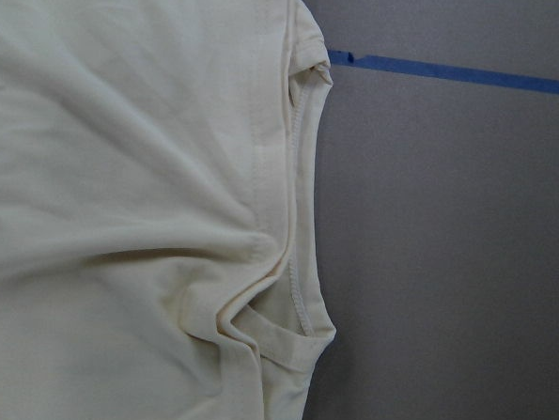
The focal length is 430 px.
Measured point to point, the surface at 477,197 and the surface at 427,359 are 10 centimetres apart.
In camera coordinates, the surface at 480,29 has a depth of 29 centimetres.
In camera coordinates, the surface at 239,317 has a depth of 24 centimetres.
